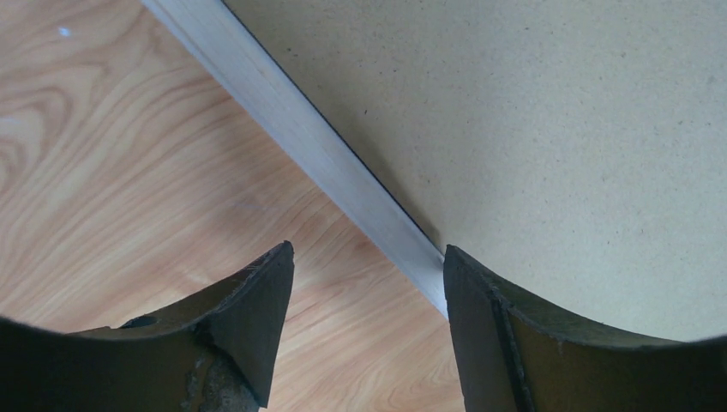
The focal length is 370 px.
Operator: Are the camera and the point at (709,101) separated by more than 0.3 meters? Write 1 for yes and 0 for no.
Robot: 0
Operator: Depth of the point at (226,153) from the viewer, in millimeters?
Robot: ~142 millimeters.
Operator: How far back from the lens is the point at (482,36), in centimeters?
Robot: ~12.1 centimeters.
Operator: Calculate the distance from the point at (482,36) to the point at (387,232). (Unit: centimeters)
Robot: ~7.6 centimeters.
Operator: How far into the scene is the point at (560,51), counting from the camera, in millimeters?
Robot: ~125 millimeters.
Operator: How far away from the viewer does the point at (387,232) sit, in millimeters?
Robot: ~144 millimeters.
